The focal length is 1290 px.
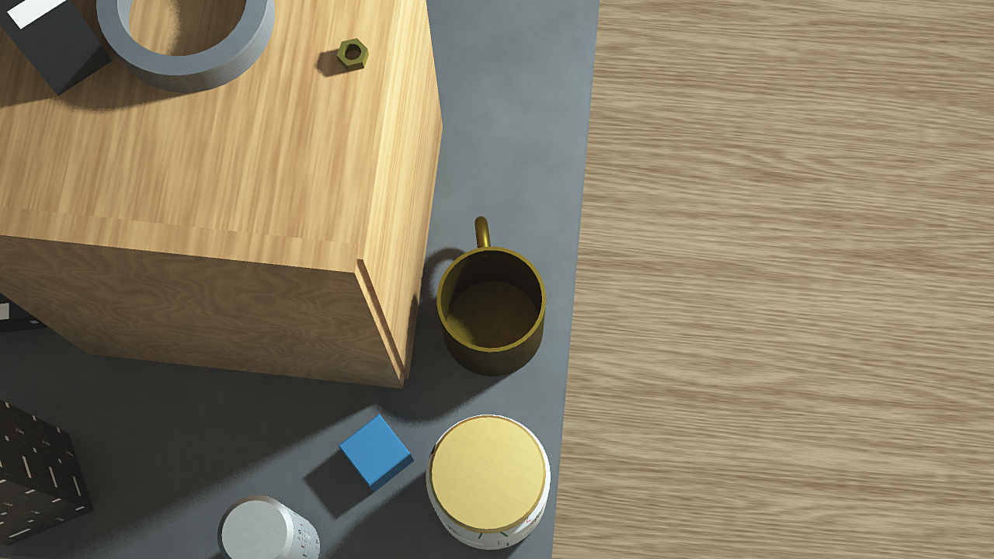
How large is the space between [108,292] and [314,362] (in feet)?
0.628

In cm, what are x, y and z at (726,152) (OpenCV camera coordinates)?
(34.1, -18.9, 192.5)

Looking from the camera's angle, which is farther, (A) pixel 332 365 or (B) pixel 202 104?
(A) pixel 332 365

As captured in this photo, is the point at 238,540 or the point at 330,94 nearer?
the point at 330,94

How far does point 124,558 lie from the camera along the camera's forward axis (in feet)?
3.339

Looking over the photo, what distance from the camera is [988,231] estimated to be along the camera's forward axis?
6.187 feet

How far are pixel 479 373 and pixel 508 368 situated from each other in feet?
0.099

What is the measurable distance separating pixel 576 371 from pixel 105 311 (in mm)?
1015

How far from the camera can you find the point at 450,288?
102.6 cm

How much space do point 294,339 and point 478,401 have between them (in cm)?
19.1

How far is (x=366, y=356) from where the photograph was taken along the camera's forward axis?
94.9 cm

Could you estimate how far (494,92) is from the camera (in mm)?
1124

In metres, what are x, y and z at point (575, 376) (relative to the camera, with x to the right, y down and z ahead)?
(0.112, 0.138, 1.834)

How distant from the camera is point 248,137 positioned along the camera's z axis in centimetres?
75.7

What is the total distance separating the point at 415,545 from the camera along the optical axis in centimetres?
101.8

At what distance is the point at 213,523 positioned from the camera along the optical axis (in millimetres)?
1025

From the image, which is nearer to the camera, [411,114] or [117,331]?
[411,114]
